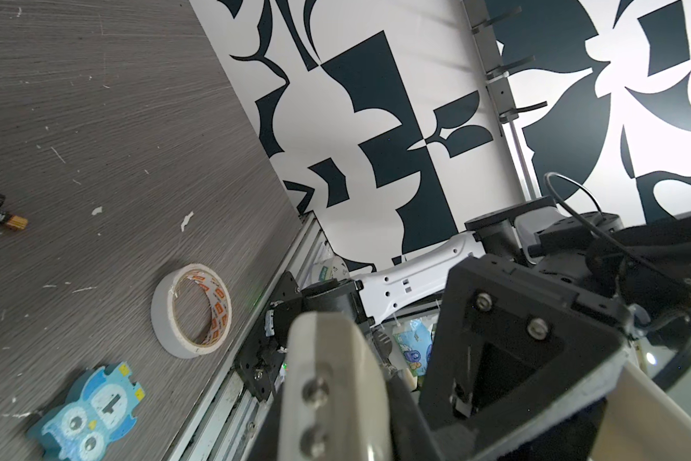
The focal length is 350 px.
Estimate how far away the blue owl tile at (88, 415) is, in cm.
25.5
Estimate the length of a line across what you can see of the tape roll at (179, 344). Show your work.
Actual size ≈ 9.2 cm
Edges: (151, 323), (229, 299)
Size in the image = √((229 − 151)² + (323 − 299)²) = 82 px
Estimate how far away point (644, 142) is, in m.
0.623
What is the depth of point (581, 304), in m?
0.142
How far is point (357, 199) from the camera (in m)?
0.762
